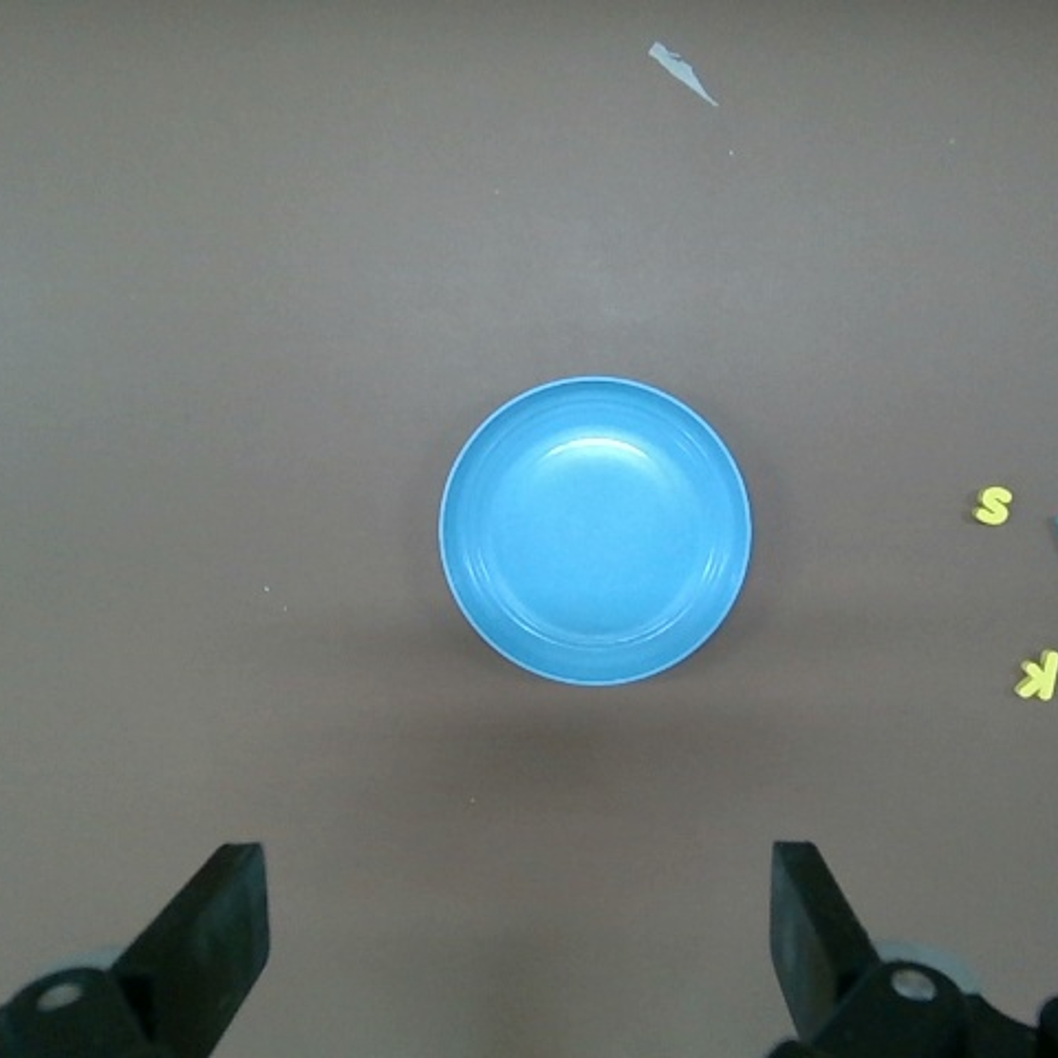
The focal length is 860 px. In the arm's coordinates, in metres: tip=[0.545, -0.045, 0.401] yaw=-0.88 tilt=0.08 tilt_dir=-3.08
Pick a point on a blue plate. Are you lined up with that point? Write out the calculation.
Blue plate: pixel (596, 532)
Spot straight below the gripper: (588, 541)
Offset right in the picture ≈ 0.004 m
Offset up in the picture ≈ 0.005 m
Picture right, in the arm's axes = (cos(yaw), sin(yaw)) = (cos(-0.88), sin(-0.88)) = (0.637, -0.771)
Picture up, in the arm's axes = (-sin(yaw), cos(yaw)) = (0.771, 0.637)
Move = offset right * picture right + offset up * picture up = 0.004 * (0.637, -0.771) + 0.005 * (0.771, 0.637) = (0.006, 0.000) m
New position = tip + move = (0.545, -0.045) + (0.006, 0.000) = (0.551, -0.045) m
Length of the move = sqrt(0.006^2 + 0.000^2) = 0.006 m
Lined up (within 0.02 m)? 0.006 < 0.02, so yes
